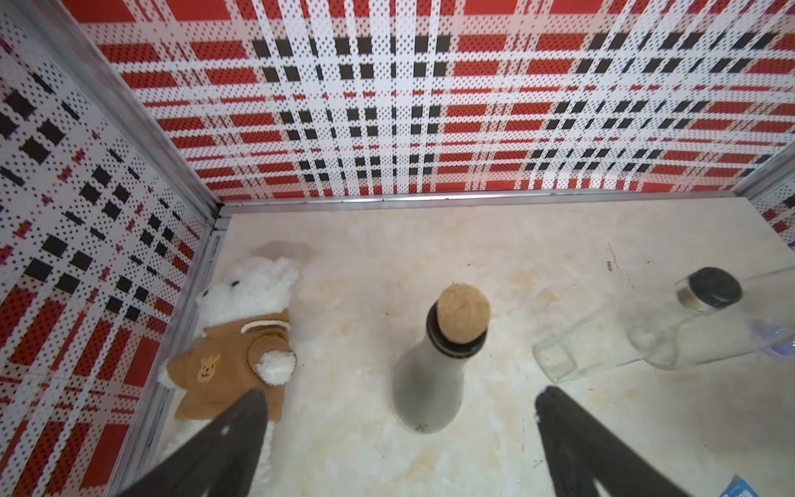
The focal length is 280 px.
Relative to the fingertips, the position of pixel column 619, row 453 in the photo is lower.
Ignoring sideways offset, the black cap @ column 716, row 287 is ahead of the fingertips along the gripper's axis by 11.0 centimeters.
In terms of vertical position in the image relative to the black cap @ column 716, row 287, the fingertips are further down.
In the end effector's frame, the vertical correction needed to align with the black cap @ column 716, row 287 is 3.2 centimeters down.
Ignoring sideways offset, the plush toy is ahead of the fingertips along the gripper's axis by 18.2 centimeters.
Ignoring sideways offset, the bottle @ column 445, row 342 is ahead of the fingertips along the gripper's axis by 3.0 centimeters.
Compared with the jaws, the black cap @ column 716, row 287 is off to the right.
